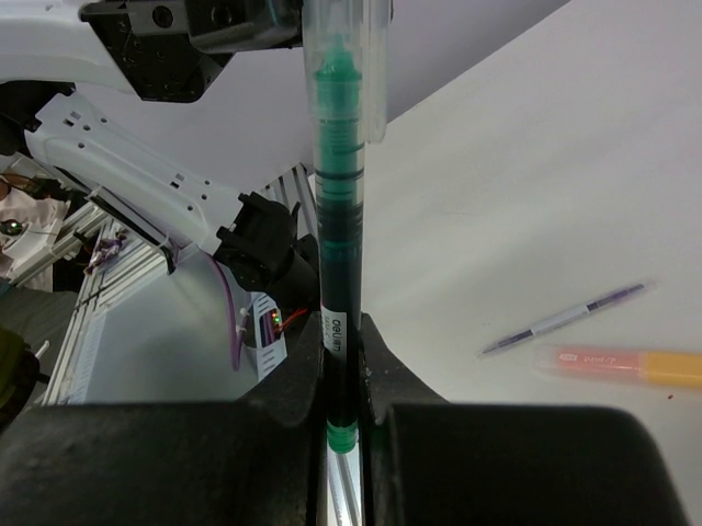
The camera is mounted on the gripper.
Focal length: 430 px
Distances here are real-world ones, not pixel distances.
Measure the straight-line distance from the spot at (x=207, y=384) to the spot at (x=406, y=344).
0.278 m
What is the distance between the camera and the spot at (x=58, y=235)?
1.214 m
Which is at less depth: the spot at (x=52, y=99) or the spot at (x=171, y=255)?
the spot at (x=52, y=99)
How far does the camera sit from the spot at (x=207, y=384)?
0.551 m
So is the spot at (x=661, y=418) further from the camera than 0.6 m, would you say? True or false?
false
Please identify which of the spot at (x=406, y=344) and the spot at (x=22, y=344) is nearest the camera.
the spot at (x=406, y=344)
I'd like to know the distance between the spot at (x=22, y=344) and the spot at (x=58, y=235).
0.330 m
